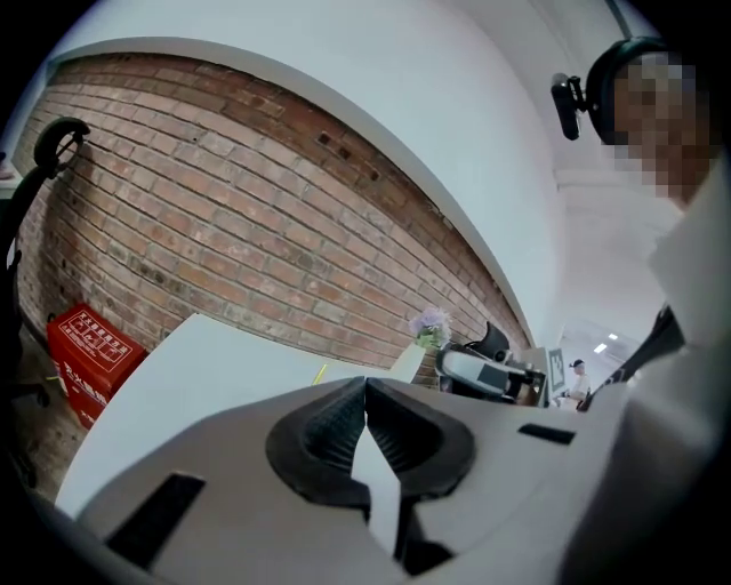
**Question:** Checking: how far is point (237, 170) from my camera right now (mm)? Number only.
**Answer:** 351

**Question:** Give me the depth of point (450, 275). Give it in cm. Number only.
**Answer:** 76.7

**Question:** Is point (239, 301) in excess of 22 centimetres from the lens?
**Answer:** yes

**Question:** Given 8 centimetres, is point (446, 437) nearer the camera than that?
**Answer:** yes

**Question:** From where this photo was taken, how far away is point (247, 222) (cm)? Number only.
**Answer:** 40.3

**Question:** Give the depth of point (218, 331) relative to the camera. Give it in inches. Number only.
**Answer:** 15.4

